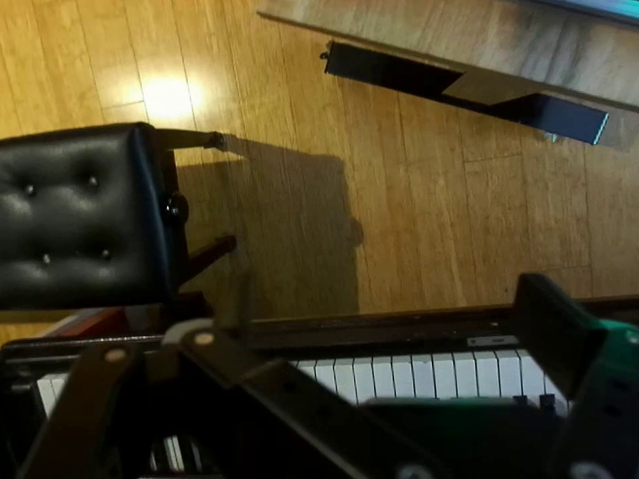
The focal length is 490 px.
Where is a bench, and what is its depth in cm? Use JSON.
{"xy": [46, 219], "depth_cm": 97.7}
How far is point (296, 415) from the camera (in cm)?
8.4
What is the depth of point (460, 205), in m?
1.243
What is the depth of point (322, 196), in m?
1.316
